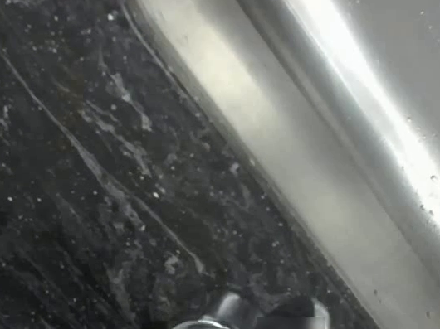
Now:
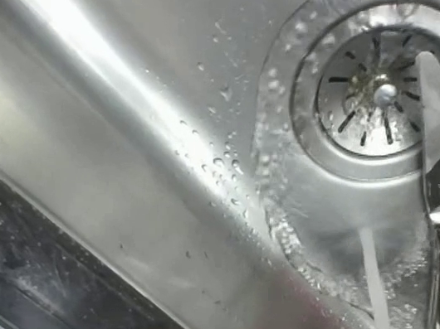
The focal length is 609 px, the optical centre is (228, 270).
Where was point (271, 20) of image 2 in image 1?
out of view
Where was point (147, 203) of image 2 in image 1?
[393, 253]
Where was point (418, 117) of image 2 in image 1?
out of view
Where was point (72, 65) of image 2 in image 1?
[340, 106]
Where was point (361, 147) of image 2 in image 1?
out of view
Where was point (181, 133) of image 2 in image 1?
[430, 187]
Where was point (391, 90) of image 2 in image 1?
out of view
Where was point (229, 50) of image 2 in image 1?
out of view
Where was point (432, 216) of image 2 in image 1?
out of view
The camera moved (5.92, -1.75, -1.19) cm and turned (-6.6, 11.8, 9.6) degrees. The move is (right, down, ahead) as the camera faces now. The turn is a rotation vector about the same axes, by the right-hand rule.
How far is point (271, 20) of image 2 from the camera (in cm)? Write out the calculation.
Match in image 1: out of view, so can't triangulate
Depth by eye: about 33.9 cm
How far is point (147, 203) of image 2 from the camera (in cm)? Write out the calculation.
Match in image 1: (393, 253)
Lens distortion: small
Without the rotation = (393, 253) rotated by (6.6, -11.8, -9.6) degrees = (255, 168)
Disparity in x = 255 - 147 = 108 px
Pixels from centre = 255 - 228 = 27 px
Depth = (focal length * move right - pixels from centre * move ahead) / disparity = (609 * 5.92 - 27 * (-1.19)) / 108 = (3605.28 - (-32.13)) / 108 = 3637.41 / 108 = 33.7 cm
